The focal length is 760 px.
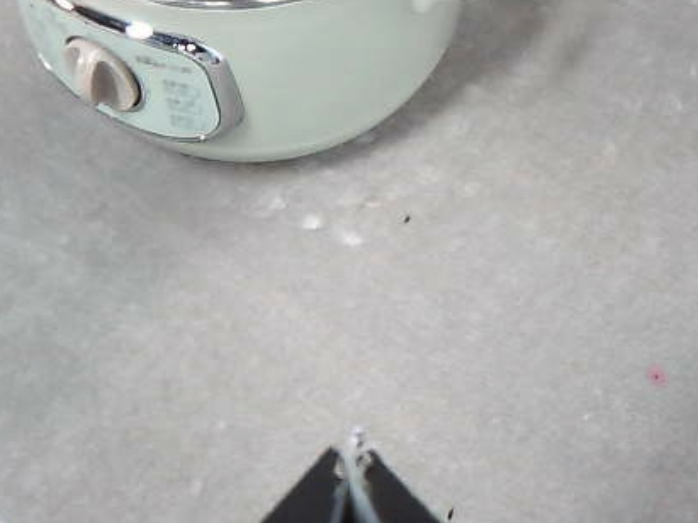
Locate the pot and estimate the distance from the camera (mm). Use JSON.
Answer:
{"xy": [294, 65], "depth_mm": 364}

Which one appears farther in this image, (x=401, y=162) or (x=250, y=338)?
(x=401, y=162)

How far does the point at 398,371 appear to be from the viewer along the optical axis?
39.8 centimetres

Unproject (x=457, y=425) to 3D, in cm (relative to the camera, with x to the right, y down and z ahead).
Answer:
(5.6, 8.4, 38.6)

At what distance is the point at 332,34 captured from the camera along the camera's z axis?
35.7 cm

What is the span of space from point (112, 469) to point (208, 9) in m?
0.220

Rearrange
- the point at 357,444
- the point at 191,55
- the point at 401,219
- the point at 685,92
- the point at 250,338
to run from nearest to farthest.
the point at 191,55
the point at 357,444
the point at 250,338
the point at 401,219
the point at 685,92

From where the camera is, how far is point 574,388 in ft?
1.297

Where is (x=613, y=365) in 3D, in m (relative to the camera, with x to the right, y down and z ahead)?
(0.140, 0.055, 0.401)

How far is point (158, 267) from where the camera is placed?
423mm

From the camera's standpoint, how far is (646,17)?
50.3 cm

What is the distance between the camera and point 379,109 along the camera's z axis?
1.401 feet

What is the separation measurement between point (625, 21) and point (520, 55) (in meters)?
0.075

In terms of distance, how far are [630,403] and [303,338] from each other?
0.174 meters

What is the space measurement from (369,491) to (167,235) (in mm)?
343

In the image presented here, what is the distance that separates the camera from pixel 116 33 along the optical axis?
1.135ft

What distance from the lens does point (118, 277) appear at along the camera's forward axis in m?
0.419

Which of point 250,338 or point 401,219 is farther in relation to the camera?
point 401,219
